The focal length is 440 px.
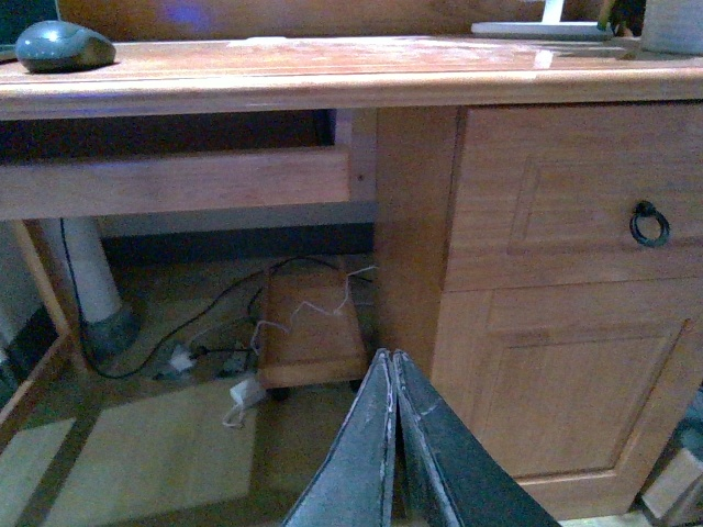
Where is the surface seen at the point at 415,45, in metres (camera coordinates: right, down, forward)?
(0.080, -0.279, 0.544)

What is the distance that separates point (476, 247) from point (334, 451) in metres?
0.413

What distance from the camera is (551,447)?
26.40 inches

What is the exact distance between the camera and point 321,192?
1.297 feet

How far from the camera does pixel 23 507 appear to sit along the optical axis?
82.2 centimetres

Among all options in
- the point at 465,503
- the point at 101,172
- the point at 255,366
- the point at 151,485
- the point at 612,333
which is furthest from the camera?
the point at 255,366

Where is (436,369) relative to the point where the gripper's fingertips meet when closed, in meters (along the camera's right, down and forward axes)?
(0.099, 0.105, 0.451)

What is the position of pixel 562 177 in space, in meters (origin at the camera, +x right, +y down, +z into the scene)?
(0.204, -0.088, 0.420)

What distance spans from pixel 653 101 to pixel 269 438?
88.6 cm

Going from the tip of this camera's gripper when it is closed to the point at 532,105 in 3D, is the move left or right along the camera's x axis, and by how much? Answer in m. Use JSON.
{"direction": "right", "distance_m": 0.148}

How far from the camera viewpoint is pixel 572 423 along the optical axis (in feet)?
2.114

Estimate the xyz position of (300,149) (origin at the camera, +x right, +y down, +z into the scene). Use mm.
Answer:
(-44, -102, 374)

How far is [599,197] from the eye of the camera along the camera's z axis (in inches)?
17.13

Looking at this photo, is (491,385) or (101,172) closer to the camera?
(101,172)

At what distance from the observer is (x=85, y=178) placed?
34.9cm

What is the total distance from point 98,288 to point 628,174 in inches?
47.27

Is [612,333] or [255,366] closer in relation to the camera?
[612,333]

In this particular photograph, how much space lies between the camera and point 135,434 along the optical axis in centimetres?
96.9

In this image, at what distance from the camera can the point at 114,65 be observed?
382 mm

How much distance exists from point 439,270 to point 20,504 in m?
0.922

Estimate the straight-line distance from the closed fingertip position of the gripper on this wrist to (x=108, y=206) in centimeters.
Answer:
33.8

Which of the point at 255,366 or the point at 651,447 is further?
the point at 255,366

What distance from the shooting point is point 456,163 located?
0.414 meters

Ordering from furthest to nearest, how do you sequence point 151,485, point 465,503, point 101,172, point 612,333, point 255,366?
point 255,366
point 151,485
point 612,333
point 101,172
point 465,503

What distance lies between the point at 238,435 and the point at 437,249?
27.41 inches

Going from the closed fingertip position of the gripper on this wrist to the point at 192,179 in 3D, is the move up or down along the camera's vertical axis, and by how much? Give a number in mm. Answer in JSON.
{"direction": "up", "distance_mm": 95}

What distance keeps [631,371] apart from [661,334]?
0.069 meters
